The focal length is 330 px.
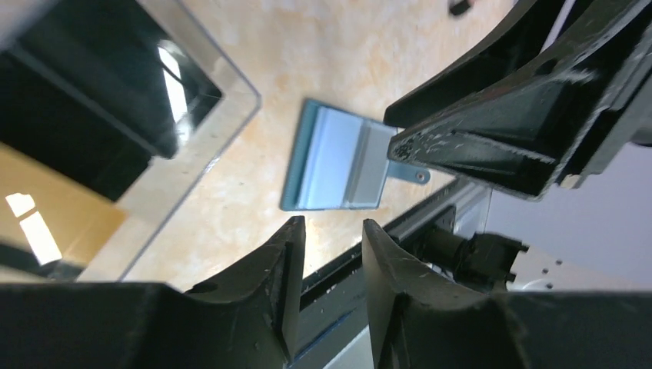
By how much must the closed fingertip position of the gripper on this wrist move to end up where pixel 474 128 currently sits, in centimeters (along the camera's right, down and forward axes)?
(7.1, -4.7, 1.5)

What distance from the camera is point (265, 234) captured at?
30.5cm

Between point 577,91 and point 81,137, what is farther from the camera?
point 81,137

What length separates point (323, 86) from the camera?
0.306 m

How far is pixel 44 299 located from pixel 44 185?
166 millimetres

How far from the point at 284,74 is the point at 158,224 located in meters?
0.149

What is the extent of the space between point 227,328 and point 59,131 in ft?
0.573

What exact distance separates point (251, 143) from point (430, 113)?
14.0 centimetres

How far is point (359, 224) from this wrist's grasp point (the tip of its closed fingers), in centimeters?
26.8

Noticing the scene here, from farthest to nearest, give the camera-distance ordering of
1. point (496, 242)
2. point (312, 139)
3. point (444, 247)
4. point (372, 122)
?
1. point (444, 247)
2. point (496, 242)
3. point (372, 122)
4. point (312, 139)

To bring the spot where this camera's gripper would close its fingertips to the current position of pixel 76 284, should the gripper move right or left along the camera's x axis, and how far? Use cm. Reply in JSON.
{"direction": "left", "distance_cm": 2.6}

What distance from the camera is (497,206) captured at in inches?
30.83

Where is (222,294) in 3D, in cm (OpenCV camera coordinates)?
(-2.2, 2.2, 6.7)

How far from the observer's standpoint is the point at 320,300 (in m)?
0.395

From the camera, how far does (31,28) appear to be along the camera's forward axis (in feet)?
0.464

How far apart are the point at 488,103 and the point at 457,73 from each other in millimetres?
47

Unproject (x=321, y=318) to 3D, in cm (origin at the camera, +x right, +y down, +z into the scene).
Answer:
(-1.2, 16.4, 40.6)

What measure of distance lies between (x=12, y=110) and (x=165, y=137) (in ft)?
0.214

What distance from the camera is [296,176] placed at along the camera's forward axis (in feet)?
1.000

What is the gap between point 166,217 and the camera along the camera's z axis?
23.2 centimetres

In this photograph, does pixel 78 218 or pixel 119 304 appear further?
pixel 78 218

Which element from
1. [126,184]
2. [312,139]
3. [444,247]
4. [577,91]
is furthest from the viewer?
[444,247]

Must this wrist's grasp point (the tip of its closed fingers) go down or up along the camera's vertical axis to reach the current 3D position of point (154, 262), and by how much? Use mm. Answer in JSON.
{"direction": "down", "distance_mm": 36}

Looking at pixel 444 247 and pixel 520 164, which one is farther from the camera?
pixel 444 247

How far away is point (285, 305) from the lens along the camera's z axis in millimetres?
89

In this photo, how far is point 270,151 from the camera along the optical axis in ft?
0.925

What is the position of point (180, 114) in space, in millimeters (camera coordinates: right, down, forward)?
(-89, -42, 195)
